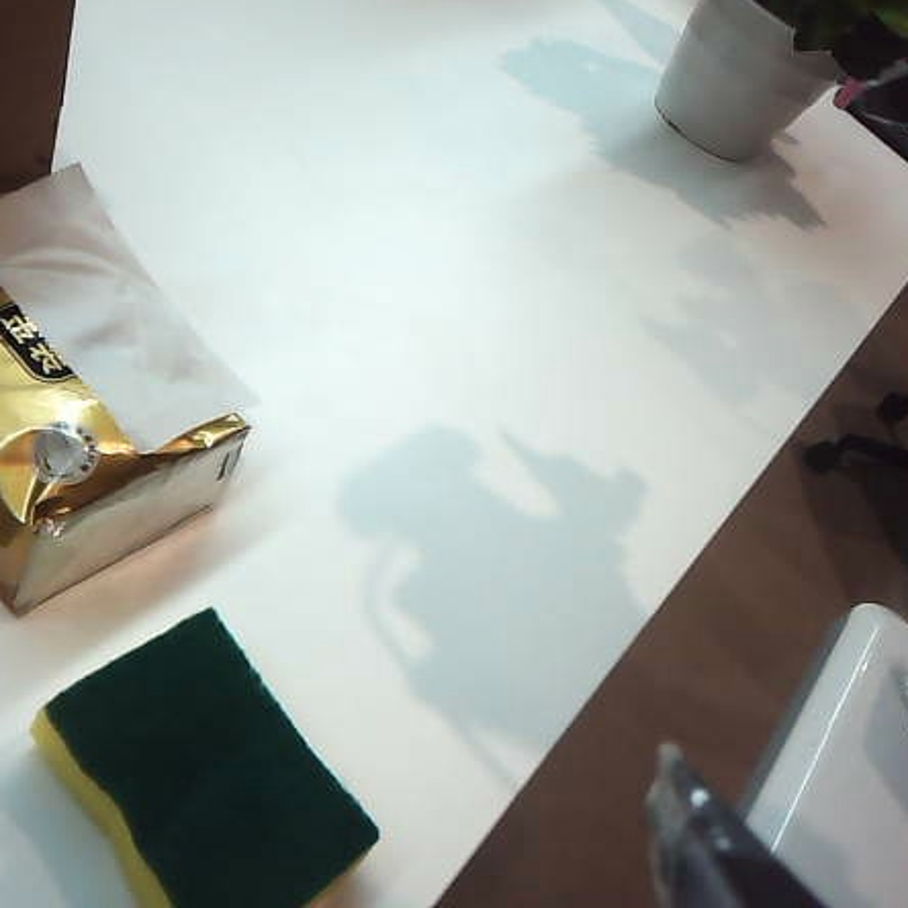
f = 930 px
If the sponge at column 219, row 810 and the tissue pack at column 15, row 452 were packed into a tray keeping their left-to-right order from the photo, which end would the tissue pack at column 15, row 452 go in, right or left?
left
Would the horizontal pixel coordinate of the centre be smaller than that of the sponge at column 219, row 810?
no
With y measured upward from the image's bottom edge, which of the tissue pack at column 15, row 452 or the sponge at column 219, row 810 comes first when sorting by y ascending?
the sponge
